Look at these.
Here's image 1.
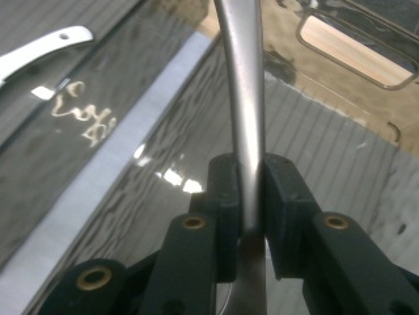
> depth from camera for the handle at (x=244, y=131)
0.087 m
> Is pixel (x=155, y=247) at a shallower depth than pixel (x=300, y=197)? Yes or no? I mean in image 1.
no
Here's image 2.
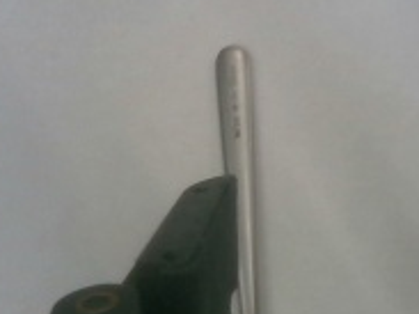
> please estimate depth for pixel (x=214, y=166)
0.191 m
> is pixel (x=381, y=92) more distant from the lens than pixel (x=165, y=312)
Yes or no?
yes
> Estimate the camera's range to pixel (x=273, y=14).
0.202 m
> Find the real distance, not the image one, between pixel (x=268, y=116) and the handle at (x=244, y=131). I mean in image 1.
0.139 m
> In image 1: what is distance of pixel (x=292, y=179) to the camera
0.077 m
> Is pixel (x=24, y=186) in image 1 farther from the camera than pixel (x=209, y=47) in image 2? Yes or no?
no
